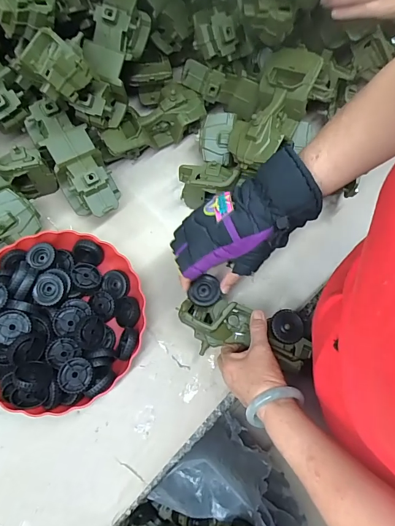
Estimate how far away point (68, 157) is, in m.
0.51
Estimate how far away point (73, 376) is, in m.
0.46
